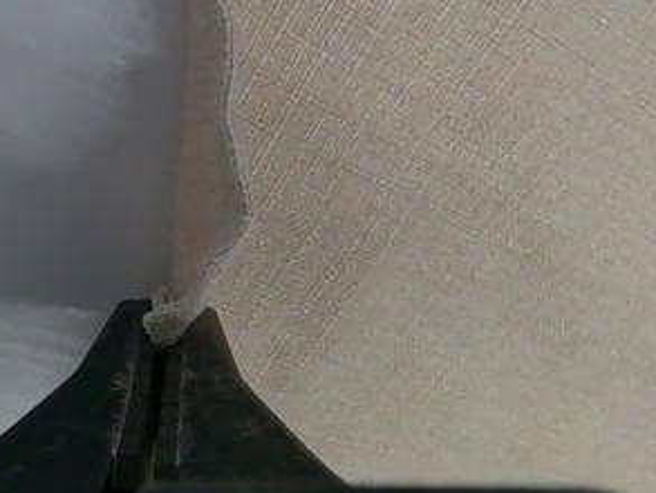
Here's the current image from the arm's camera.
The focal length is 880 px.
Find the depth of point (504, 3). Approximately 0.147 m.
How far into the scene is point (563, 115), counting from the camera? Approximately 0.163 m.
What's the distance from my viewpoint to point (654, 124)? Approximately 0.172 m.
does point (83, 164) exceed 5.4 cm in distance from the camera Yes.
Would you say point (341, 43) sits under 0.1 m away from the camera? No.
